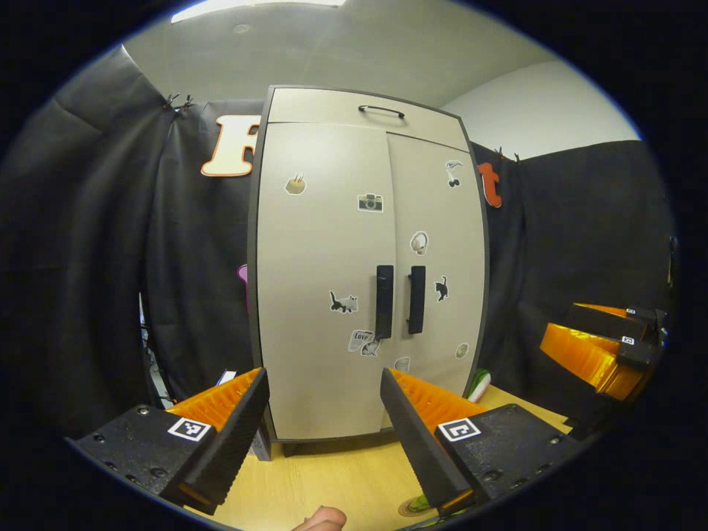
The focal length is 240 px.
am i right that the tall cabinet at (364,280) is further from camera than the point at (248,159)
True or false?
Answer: false
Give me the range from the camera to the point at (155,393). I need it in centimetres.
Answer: 48.5 centimetres, roughly.
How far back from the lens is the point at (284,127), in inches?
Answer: It's roughly 14.6 inches from the lens.
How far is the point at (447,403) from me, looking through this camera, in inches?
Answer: 3.8 inches.
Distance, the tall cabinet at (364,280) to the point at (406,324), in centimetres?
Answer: approx 13.0 centimetres
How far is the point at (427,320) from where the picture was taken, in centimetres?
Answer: It's 43.8 centimetres away.
